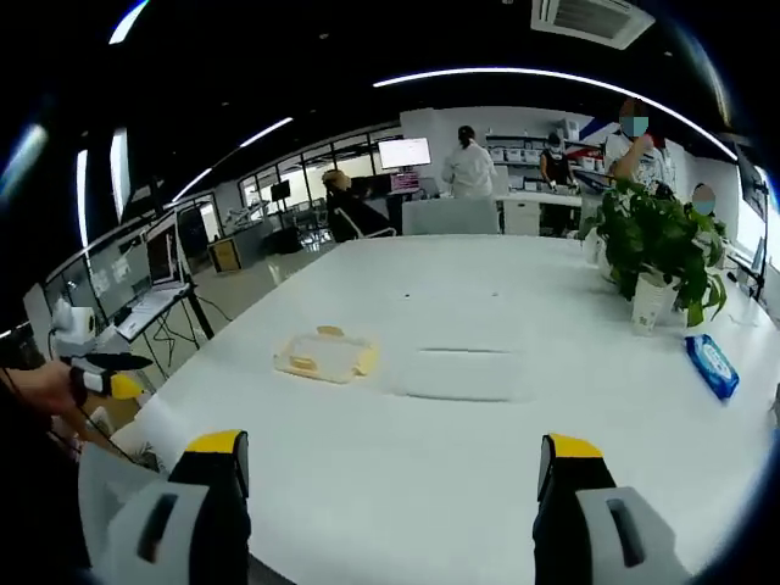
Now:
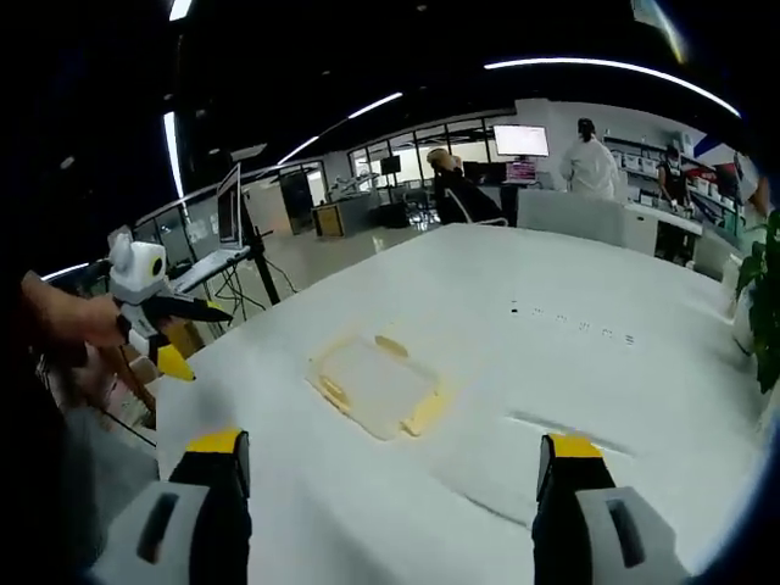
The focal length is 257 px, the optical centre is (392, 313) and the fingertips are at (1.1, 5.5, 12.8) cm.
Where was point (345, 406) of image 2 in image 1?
[313, 371]
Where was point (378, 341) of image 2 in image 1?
[320, 331]
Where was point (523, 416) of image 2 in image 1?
[431, 348]
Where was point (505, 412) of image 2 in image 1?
[418, 349]
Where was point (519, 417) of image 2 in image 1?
[429, 349]
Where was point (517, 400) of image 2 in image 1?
[424, 342]
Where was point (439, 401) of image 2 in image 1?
[374, 352]
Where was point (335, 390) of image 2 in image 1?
[304, 363]
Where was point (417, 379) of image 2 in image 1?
[354, 347]
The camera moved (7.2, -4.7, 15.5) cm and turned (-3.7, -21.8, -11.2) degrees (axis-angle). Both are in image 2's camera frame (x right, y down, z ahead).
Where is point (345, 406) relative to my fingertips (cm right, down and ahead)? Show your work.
Match in image 1: (313, 371)
Lens distortion: small
With the camera's turn undone = (313, 371) rotated by (3.7, 21.8, 11.2) degrees = (405, 345)
Disparity in y = 345 − 406 = -61 px
Pixels from centre = 345 − 313 = 32 px
Depth = (focal length × move down − pixels from centre × move ahead) ÷ disparity = (257 × (-4.7) − 32 × 15.5) ÷ (-61) = (-1207.9 − 496) ÷ (-61) = -1703.9 ÷ (-61) = 27.9 cm
Right of the camera ≈ -5.4 cm
Down from the camera ≈ 10.8 cm
Offset = (right, down, depth) − fingertips = (-5.4, 10.8, 27.9) − (1.1, 5.5, 12.8) = (-6.5, 5.3, 15.1) cm
If I closed now, would that point be between the fingertips? no
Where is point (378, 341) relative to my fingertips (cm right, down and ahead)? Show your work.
Match in image 1: (320, 331)
Lens distortion: small
With the camera's turn undone = (320, 331) rotated by (3.7, 21.8, 11.2) degrees = (419, 310)
Disparity in x = 419 − 378 = 41 px
Pixels from centre = 419 − 392 = 27 px
Depth = (focal length × move right − pixels from centre × move ahead) ÷ disparity = (257 × 7.2 − 27 × 15.5) ÷ 41 = (1850.4 − 418.5) ÷ 41 = 1431.9 ÷ 41 = 34.9 cm
Right of the camera = (x − centre x) × depth ÷ focal length = (378 − 392) × 34.9 ÷ 257 = -1.9 cm
Down from the camera = (y − centre y) × depth ÷ focal length = (341 − 313) × 34.9 ÷ 257 = 3.8 cm
Offset = (right, down, depth) − fingertips = (-1.9, 3.8, 34.9) − (1.1, 5.5, 12.8) = (-3.0, -1.7, 22.1) cm
If I closed now, would that point be between the fingertips? no
